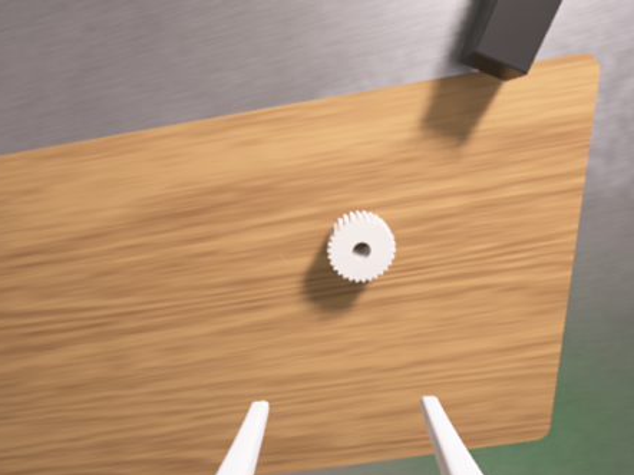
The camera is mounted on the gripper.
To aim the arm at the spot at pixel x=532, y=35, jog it 8.7cm to the right and 14.5cm up.
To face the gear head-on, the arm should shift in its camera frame up.
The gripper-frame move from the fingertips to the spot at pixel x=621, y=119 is 15.9cm to the right, 11.2cm up and 9.9cm forward.
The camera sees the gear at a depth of 19.6cm.
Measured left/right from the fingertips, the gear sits 1.3cm to the right.
